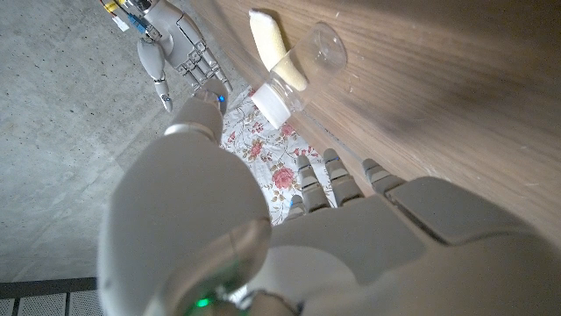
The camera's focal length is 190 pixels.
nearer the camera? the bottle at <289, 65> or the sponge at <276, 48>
the bottle
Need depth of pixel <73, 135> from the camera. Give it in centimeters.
78.6 centimeters
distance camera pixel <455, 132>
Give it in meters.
0.131 meters
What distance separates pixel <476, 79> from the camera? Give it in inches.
3.8 inches
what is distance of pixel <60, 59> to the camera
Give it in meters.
0.646 meters
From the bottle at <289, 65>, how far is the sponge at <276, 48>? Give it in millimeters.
102 millimeters
